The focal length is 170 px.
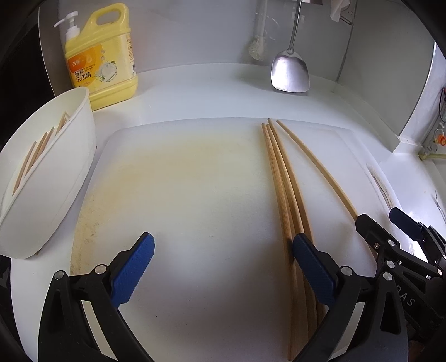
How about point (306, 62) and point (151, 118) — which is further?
point (306, 62)

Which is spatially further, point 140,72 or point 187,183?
point 140,72

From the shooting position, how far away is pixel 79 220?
4.67 inches

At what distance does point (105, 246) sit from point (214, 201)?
0.100 meters

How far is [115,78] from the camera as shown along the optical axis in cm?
22.8

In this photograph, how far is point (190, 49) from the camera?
28.0 cm

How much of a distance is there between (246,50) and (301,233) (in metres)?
0.397

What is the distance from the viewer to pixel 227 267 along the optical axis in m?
0.108

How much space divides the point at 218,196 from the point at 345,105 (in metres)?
0.453

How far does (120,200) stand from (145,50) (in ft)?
1.117

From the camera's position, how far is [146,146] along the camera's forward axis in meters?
0.175

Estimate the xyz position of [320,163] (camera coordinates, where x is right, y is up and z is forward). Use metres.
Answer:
(0.110, 0.025, 0.170)

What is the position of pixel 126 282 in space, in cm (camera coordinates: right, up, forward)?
(-4.8, -4.8, 6.6)

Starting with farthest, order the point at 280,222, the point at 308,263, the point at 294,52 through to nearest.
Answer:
1. the point at 294,52
2. the point at 280,222
3. the point at 308,263

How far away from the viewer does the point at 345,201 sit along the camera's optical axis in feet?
0.470

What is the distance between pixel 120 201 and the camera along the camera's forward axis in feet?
0.438

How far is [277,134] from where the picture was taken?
188 millimetres
